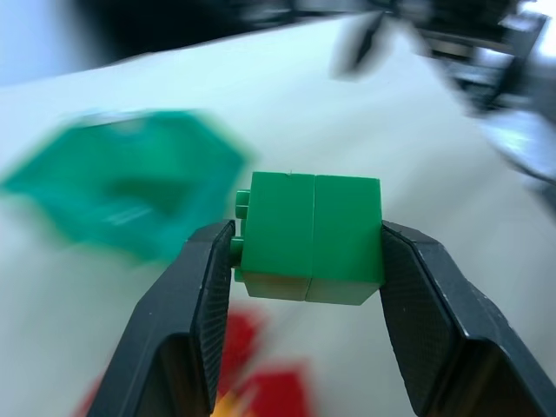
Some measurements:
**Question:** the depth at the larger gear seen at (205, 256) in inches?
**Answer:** no larger gear in view

**Question:** Point (253, 248) — depth in inches?
**Answer:** 3.7 inches

**Question:** Roughly how far is point (267, 249) from point (286, 188) in the actual scene in inches?
**Answer:** 0.8 inches

**Question:** Any green block in view? (yes/no)
**Answer:** yes

